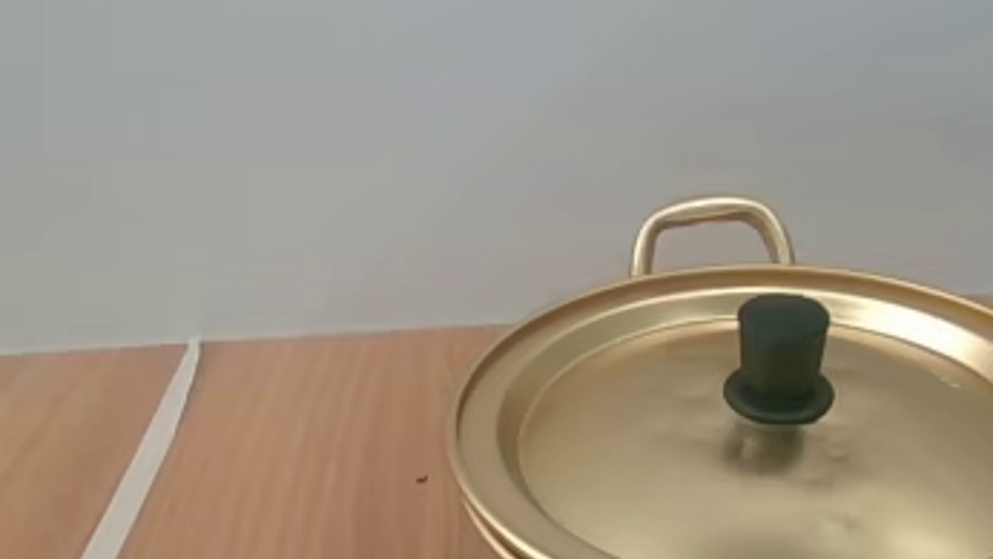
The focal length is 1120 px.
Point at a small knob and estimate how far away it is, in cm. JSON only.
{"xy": [782, 388], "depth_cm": 27.9}
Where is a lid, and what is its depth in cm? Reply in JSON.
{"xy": [724, 445], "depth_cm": 27.2}
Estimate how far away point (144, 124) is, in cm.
45.0
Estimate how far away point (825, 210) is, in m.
0.48
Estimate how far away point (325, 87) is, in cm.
44.5
